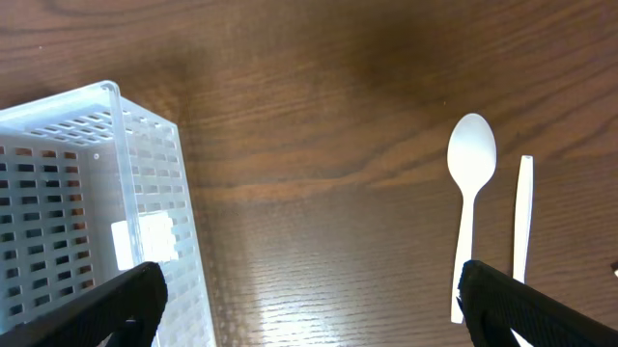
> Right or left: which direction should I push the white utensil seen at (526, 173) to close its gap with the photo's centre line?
left
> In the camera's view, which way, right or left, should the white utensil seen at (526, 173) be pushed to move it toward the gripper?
left
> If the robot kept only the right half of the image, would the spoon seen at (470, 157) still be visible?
yes
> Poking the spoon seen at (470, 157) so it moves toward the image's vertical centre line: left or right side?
right
